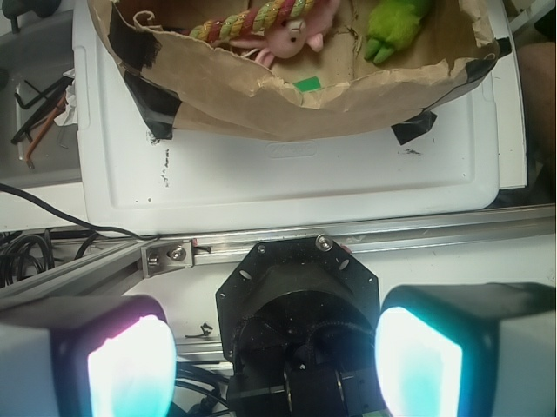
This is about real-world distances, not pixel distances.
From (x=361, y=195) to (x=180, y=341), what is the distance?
22.5 cm

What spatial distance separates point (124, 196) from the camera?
27.6 centimetres

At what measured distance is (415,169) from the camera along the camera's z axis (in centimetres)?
28.0

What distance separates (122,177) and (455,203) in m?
0.332

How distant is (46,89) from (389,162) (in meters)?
0.360

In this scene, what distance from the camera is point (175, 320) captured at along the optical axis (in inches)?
10.84

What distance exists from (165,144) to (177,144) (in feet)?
0.037

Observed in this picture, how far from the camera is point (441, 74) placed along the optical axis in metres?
0.157

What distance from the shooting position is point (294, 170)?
0.916ft

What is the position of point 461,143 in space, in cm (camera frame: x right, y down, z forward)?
(20.1, -7.0, 28.1)

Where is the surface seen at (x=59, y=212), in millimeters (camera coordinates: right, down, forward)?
(-205, 0, 276)

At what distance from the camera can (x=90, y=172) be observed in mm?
275

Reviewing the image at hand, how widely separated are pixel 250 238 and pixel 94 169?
0.167 m

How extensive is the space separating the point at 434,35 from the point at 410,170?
0.127 m

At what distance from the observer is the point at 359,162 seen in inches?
11.02

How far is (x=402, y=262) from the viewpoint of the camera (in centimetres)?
27.9

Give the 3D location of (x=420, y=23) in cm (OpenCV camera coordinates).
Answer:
(14.5, -17.7, 25.1)

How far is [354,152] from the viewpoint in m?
0.280
